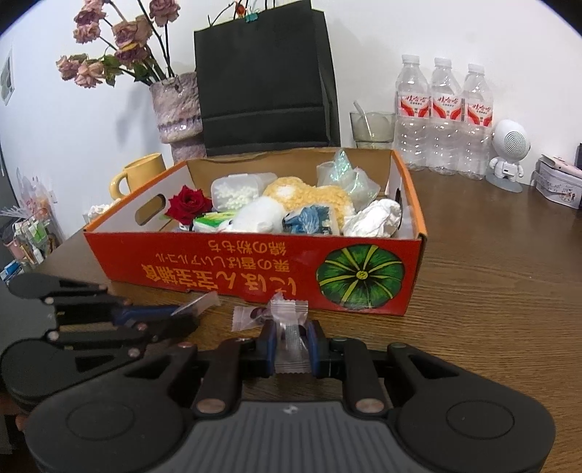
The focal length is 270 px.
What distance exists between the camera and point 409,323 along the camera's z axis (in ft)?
0.61

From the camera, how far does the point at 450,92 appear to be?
1.130 feet

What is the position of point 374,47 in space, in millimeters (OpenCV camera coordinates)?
(156, -408, 375)

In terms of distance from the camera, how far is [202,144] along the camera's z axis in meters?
0.54

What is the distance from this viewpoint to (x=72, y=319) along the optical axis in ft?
0.46

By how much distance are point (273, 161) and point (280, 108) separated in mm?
124

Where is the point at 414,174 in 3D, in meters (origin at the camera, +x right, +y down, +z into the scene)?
(0.223, -0.160, 0.442)

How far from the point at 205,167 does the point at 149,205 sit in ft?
0.38

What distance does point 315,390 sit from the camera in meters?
0.15

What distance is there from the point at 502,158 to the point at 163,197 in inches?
23.53

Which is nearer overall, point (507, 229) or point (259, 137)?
point (507, 229)

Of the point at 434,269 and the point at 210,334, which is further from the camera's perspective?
the point at 434,269

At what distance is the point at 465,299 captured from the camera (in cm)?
19.6

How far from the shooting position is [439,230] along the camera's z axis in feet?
0.94

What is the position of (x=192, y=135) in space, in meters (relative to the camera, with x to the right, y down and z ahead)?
(-0.212, -0.269, 0.505)

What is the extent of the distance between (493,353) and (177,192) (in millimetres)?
444

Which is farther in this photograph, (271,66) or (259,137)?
(259,137)

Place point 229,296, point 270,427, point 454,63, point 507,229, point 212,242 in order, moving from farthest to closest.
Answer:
1. point 454,63
2. point 507,229
3. point 229,296
4. point 212,242
5. point 270,427

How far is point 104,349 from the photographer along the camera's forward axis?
0.12 metres

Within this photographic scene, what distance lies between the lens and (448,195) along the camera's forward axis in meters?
0.36

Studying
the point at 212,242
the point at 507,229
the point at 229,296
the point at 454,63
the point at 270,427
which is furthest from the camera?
the point at 454,63

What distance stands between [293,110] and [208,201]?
22.1 cm

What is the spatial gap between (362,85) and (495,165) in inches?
12.01
